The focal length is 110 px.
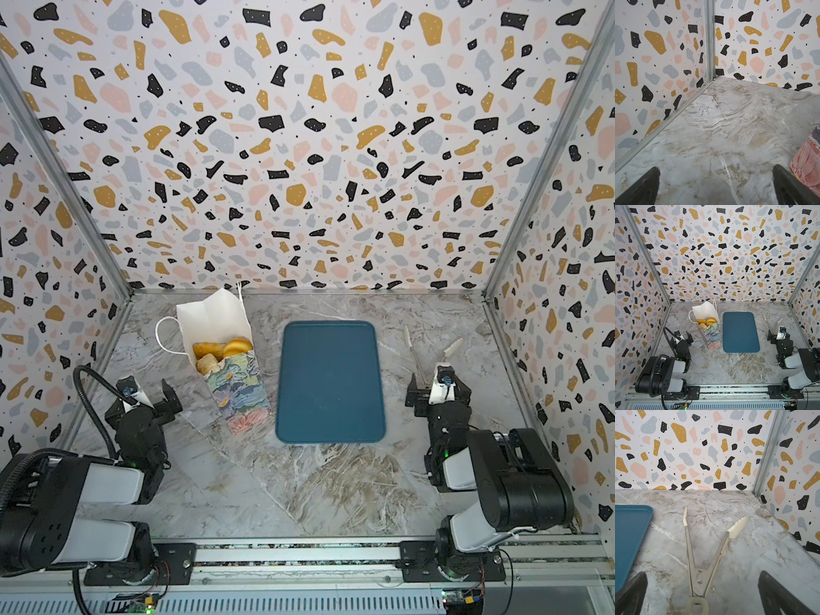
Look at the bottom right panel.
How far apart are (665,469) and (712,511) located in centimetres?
25.3

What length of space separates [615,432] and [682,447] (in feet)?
0.713

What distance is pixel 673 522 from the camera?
29.4cm

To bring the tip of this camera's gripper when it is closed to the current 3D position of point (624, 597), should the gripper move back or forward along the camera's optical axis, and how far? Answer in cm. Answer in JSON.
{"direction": "back", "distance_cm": 3.1}

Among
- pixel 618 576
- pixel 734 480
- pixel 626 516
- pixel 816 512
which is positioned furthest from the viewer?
pixel 734 480

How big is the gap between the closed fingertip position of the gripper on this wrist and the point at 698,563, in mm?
132

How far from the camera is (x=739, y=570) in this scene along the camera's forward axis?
0.220 meters

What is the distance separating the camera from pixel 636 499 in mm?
354

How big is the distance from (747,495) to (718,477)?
13.6cm

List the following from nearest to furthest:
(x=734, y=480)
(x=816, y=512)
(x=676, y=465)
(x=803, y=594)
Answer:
(x=803, y=594) < (x=816, y=512) < (x=676, y=465) < (x=734, y=480)

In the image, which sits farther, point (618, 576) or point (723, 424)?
point (723, 424)

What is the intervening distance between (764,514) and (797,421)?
0.856 ft

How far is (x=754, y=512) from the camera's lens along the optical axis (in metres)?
0.380

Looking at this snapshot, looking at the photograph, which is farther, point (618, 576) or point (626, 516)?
point (626, 516)

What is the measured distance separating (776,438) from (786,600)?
46.8cm

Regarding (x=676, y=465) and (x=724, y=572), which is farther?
(x=676, y=465)

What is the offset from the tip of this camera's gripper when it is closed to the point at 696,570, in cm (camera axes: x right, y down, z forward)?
(-1.7, 2.4, 6.1)

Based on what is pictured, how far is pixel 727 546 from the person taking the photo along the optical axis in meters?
0.260

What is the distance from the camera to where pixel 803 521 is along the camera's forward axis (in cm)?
34.8

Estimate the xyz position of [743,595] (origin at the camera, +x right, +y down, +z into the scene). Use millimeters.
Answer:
(39, 123, 188)

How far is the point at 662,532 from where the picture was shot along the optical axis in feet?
0.860

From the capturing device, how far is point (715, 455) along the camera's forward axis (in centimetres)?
43.1

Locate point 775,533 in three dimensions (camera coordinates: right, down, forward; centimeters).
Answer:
(14.6, 5.0, 31.7)

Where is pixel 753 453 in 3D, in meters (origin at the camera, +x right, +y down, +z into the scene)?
(0.133, -0.208, 0.456)

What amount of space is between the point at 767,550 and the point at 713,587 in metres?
0.143

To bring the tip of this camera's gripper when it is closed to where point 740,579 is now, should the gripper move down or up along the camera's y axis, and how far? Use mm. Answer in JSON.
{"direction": "down", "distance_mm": 59}

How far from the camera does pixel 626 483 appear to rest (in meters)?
0.421
